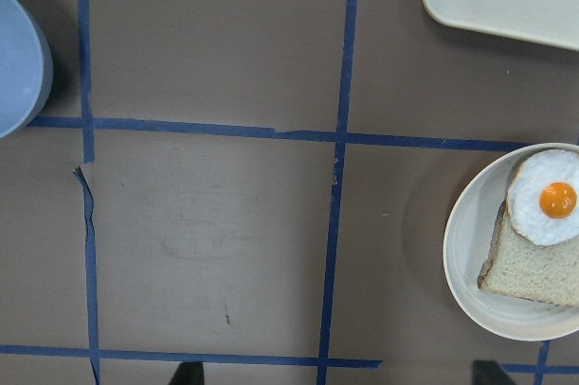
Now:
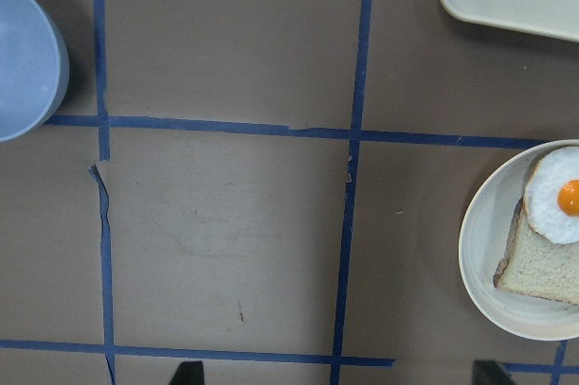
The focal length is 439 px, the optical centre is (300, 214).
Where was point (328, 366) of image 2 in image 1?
[314, 368]
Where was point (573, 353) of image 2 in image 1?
[556, 353]
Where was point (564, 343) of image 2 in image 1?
[547, 344]
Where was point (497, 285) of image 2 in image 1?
[481, 286]
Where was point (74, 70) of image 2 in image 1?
[58, 71]
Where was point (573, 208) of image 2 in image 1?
[555, 210]
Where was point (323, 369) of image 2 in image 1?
[310, 371]
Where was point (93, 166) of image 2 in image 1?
[77, 168]
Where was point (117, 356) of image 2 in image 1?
[101, 360]
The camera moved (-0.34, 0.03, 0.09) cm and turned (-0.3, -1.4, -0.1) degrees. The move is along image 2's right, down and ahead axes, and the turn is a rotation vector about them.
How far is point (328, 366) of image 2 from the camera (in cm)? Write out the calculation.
In image 1: (314, 368)
Lens distortion: small
Without the rotation = (314, 368) rotated by (0.3, 1.4, 0.1) degrees = (324, 366)
Disparity in x = 324 - 328 = -4 px, too small to triangulate
Estimated depth: about 47.0 cm
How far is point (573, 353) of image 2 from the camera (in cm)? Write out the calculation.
In image 1: (556, 353)
Lens distortion: small
Without the rotation = (556, 353) rotated by (0.3, 1.4, 0.1) degrees = (570, 353)
Disparity in x = 570 - 573 = -3 px, too small to triangulate
Estimated depth: about 47.0 cm
